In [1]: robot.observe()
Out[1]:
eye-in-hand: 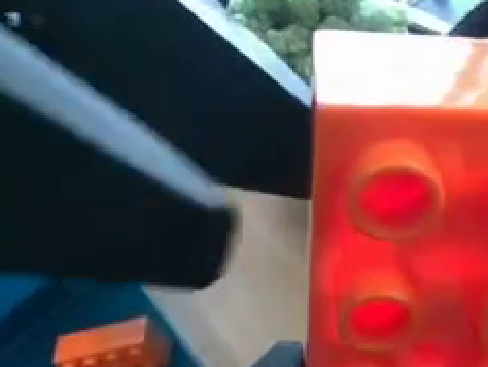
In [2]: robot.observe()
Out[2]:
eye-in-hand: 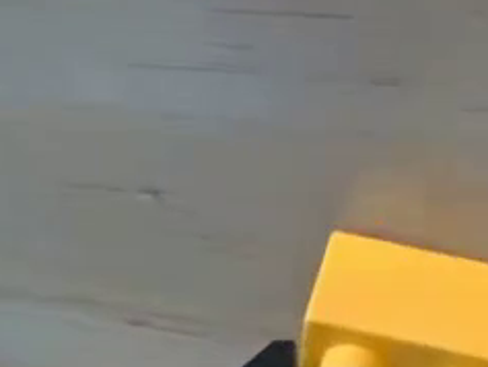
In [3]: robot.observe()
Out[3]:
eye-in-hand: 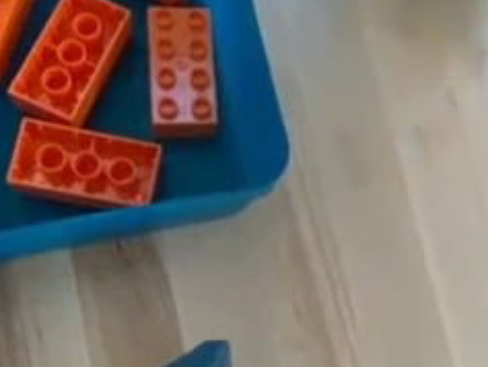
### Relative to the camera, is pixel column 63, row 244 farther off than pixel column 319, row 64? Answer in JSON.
{"estimate": false}

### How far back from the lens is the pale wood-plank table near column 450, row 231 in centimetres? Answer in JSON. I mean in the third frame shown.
{"estimate_cm": 36.3}

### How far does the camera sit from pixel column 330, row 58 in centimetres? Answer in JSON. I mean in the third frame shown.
{"estimate_cm": 38.9}

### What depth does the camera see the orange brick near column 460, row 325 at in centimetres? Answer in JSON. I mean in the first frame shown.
{"estimate_cm": 7.8}

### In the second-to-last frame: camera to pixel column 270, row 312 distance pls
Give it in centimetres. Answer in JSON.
{"estimate_cm": 12.3}

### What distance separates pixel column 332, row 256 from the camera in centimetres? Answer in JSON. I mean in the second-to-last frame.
{"estimate_cm": 9.8}

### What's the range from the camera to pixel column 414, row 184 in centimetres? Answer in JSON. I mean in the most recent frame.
{"estimate_cm": 37.0}

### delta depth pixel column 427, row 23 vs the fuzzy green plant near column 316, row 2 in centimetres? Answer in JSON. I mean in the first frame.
{"estimate_cm": 12.8}

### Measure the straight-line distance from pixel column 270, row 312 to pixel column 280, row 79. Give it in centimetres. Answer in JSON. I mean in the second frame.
{"estimate_cm": 4.7}

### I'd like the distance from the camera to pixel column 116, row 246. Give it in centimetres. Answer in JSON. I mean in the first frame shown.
{"estimate_cm": 8.3}

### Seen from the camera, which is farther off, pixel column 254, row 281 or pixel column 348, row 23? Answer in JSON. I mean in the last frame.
{"estimate": "pixel column 348, row 23"}

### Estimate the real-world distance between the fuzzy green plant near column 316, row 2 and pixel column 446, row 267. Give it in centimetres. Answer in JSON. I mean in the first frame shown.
{"estimate_cm": 33.7}

